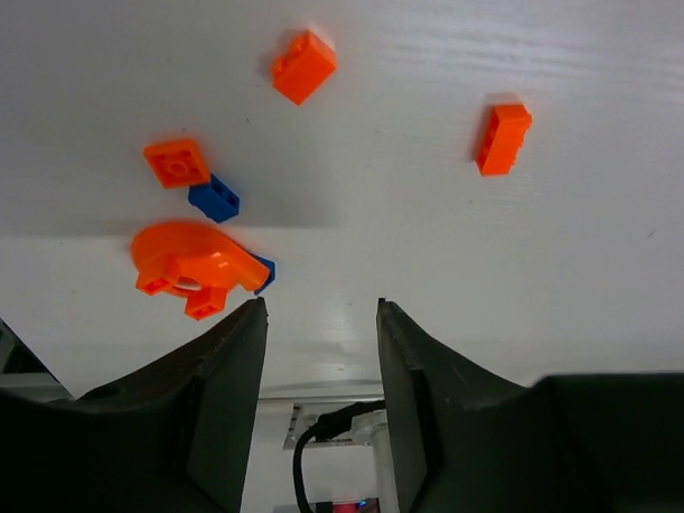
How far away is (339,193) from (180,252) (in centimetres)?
6.4

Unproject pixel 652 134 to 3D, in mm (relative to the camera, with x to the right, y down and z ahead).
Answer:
(109, -43, 153)

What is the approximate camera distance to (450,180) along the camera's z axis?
16.3 cm

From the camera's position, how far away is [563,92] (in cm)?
13.5

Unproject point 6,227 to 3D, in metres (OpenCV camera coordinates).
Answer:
(-0.124, -0.011, 0.160)

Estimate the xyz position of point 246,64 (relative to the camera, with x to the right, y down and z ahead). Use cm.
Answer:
(-2.6, -5.2, 11.8)

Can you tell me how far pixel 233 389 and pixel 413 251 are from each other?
0.113m

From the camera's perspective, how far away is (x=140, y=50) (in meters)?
0.112

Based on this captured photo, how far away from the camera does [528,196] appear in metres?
0.174

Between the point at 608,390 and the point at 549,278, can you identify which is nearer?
the point at 608,390

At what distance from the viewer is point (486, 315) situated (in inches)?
10.05

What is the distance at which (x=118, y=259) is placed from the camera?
181 millimetres

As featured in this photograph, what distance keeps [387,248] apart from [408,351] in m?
0.100

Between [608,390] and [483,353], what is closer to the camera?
[608,390]

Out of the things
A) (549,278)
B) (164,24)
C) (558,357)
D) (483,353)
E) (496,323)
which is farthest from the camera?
(558,357)

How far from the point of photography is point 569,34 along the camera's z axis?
0.394 feet

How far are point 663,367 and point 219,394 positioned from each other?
406 mm

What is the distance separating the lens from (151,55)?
114 millimetres

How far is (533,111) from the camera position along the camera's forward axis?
14.0 cm

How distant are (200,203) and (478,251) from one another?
12.4cm

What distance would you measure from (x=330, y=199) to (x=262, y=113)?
0.044 meters

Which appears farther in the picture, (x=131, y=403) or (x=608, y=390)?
(x=131, y=403)

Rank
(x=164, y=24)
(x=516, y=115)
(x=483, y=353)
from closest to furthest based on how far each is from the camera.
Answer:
(x=164, y=24), (x=516, y=115), (x=483, y=353)
